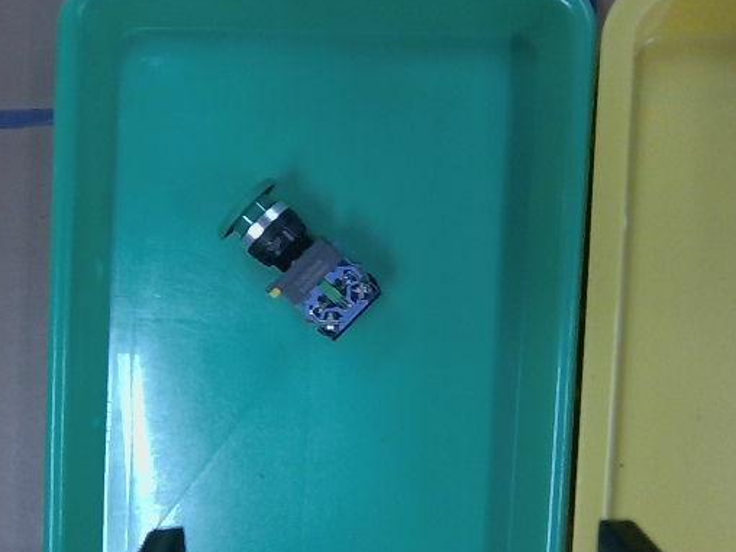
Estimate how far from the lens the point at (348, 462) is. Give it in centimetres.
Answer:
Roughly 33.9 cm
Estimate how far from the lens the point at (226, 70) is. Give it in centimetres.
Answer:
Roughly 33.9 cm
Estimate how far from the lens the point at (18, 157) is. Give it in centimetres.
Answer:
Roughly 34.3 cm
Estimate how far from the lens the point at (632, 332) is. Give it in centimetres.
Answer:
Roughly 33.5 cm
Estimate how far from the lens the point at (63, 431) is. Give it in centimetres.
Answer:
Roughly 32.2 cm
Estimate how far from the lens the point at (693, 419) is. Give it in centimetres.
Answer:
Roughly 33.6 cm
What's the depth of the point at (157, 187) in this frame, in centimetres?
Answer:
Roughly 33.9 cm
Please estimate how far the point at (348, 462) lies from the point at (226, 70). Give it in centimetres.
Answer:
Roughly 20.7 cm
